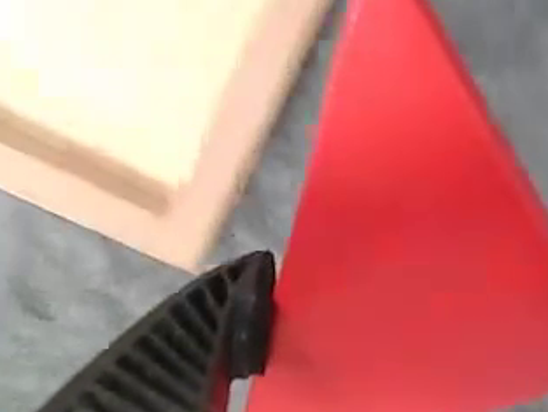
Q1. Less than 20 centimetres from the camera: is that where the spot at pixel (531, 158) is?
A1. yes

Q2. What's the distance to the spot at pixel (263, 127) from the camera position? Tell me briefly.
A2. 16.5 centimetres, roughly.

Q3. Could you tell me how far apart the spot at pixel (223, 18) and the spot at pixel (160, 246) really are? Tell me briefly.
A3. Estimated: 5.0 centimetres.

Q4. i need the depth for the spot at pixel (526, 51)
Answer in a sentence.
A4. I'd say 15.8 centimetres.

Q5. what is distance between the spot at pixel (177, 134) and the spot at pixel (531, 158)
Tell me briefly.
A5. Roughly 7.6 centimetres.

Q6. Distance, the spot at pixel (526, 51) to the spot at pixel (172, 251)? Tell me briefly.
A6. Best guess: 8.6 centimetres.

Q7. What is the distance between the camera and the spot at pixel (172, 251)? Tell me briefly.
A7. Roughly 17.2 centimetres from the viewpoint.

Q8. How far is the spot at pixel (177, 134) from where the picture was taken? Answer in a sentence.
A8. I'd estimate 17.0 centimetres.

